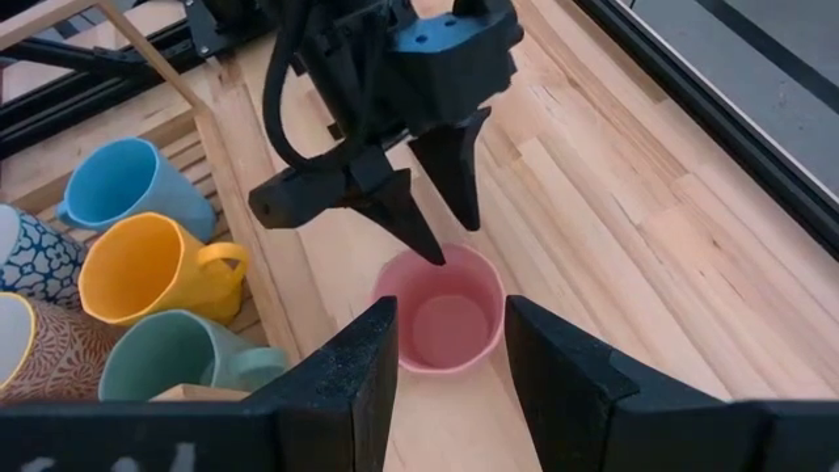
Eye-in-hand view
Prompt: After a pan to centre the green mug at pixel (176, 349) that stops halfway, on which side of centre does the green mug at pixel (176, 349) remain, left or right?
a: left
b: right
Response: a: left

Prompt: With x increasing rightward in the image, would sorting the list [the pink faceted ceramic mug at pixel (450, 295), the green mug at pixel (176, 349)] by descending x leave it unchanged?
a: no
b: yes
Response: b: yes

